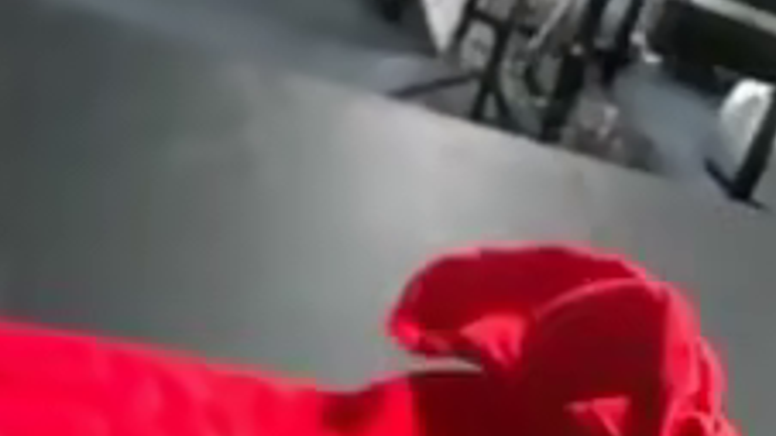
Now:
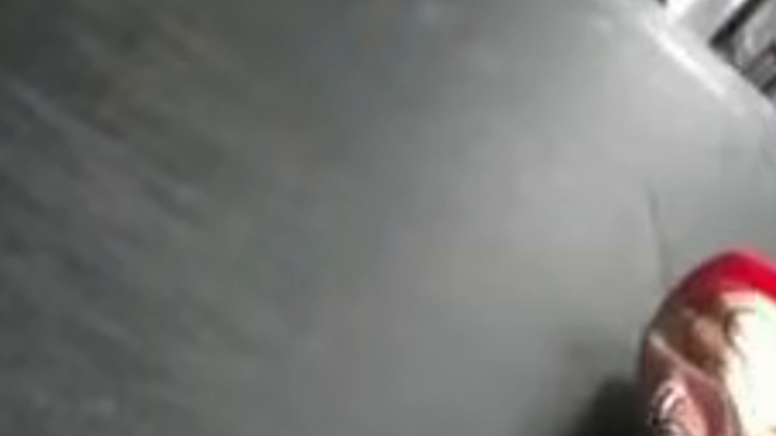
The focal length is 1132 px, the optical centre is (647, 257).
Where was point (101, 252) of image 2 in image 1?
out of view
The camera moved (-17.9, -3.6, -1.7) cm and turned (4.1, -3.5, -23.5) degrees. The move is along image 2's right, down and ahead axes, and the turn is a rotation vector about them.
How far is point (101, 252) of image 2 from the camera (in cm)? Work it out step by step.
Same point in image 1: out of view, so can't triangulate
Depth ≈ 18.9 cm
